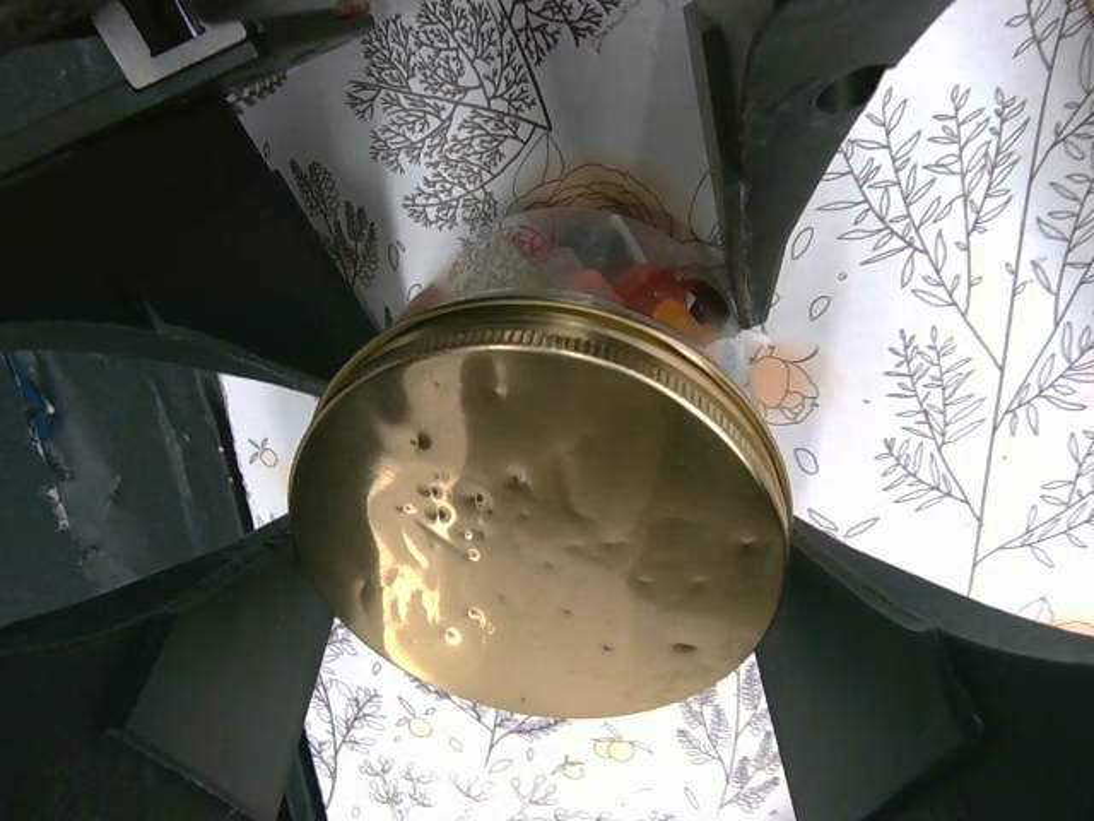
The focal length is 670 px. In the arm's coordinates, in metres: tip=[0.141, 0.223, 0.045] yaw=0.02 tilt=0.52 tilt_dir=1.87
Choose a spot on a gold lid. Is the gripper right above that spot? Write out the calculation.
Gold lid: at (541, 500)
Spot straight below the gripper: (541, 504)
Error right in the picture ~ 0.006 m
Error up in the picture ~ 0.022 m
Picture right, in the arm's axes = (cos(yaw), sin(yaw)) = (cos(0.02), sin(0.02)) = (1.000, 0.020)
Picture up, in the arm's axes = (-sin(yaw), cos(yaw)) = (-0.020, 1.000)
Move = error right * picture right + error up * picture up = 0.006 * (1.000, 0.020) + 0.022 * (-0.020, 1.000) = (0.006, 0.022) m
New position = tip + move = (0.141, 0.223) + (0.006, 0.022) = (0.147, 0.245) m
Distance to move = sqrt(0.006**2 + 0.022**2) = 0.023 m
Lined up (within 0.02 m)? 0.023 >= 0.02, so no
